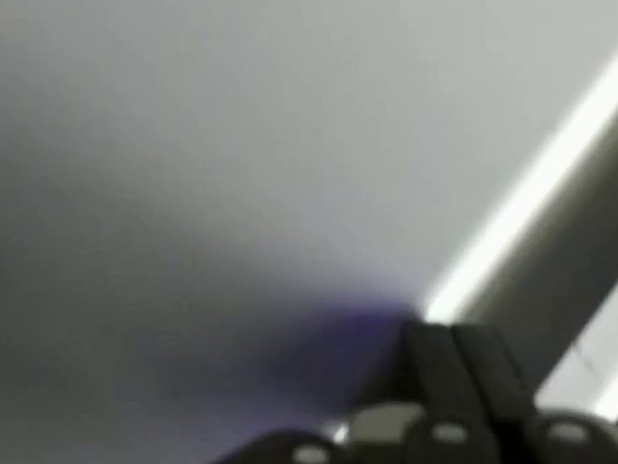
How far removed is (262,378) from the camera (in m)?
0.17

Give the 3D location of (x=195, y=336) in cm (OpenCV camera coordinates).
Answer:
(-2.0, 1.9, 17.6)

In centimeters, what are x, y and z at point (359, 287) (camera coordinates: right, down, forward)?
(0.9, 1.0, 17.7)

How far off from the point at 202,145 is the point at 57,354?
0.154 ft

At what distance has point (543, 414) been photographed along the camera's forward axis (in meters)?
0.14

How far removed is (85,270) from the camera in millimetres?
181

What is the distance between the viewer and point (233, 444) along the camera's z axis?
0.555 feet

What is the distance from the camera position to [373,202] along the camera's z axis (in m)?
0.18

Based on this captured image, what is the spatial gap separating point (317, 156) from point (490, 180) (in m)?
0.03

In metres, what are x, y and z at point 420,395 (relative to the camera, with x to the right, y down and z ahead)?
(0.016, 0.024, 0.145)

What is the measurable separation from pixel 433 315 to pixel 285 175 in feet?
0.12

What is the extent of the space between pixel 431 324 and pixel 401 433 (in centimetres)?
3.8

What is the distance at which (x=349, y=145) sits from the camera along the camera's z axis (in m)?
0.19

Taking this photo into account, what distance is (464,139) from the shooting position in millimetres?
185

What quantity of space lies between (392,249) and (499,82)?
3.7 centimetres

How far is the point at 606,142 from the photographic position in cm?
18.8

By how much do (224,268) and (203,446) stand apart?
32mm

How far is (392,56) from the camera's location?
191 mm
